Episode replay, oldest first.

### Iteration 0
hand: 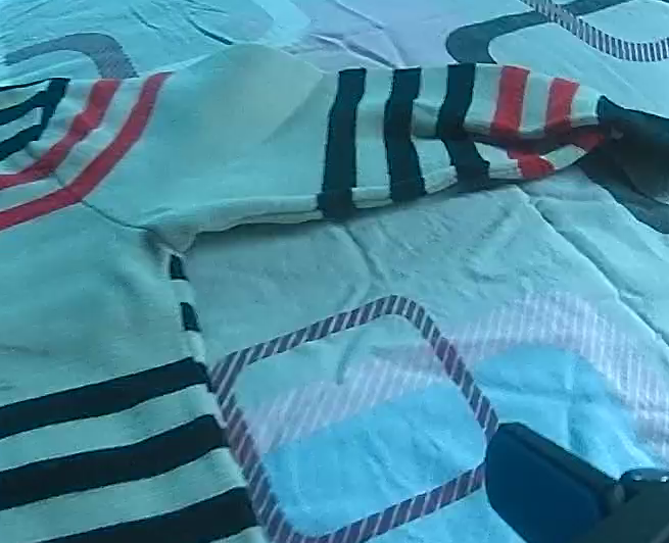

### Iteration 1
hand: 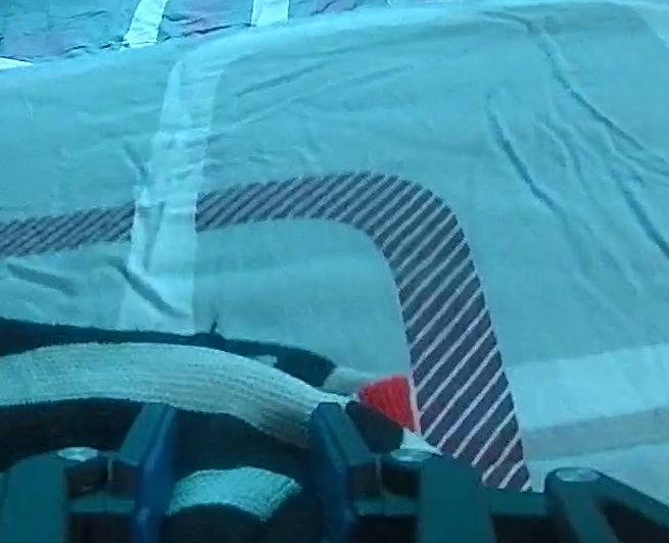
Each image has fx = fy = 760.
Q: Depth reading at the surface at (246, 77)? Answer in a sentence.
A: That's 13.3 in.
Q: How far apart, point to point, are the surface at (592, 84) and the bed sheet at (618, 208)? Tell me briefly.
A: Roughly 3.1 in.
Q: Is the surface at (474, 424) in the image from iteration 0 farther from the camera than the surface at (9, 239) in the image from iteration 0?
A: No
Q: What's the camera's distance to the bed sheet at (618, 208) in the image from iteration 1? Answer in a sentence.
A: The bed sheet at (618, 208) in the image from iteration 1 sits about 9.6 in away.
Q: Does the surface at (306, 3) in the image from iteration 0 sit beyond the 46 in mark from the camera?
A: No
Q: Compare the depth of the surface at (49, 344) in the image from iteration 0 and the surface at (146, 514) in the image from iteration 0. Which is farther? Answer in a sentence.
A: I think the surface at (49, 344) in the image from iteration 0.
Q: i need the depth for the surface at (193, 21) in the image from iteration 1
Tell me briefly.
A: 43.2 in.
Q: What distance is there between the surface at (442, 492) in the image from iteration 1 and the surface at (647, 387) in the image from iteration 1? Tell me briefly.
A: Roughly 4.8 in in a straight line.
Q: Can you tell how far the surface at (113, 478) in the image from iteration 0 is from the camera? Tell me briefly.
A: About 11.0 in from the camera.
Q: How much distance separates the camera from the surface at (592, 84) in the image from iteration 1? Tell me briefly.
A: About 11.7 in from the camera.
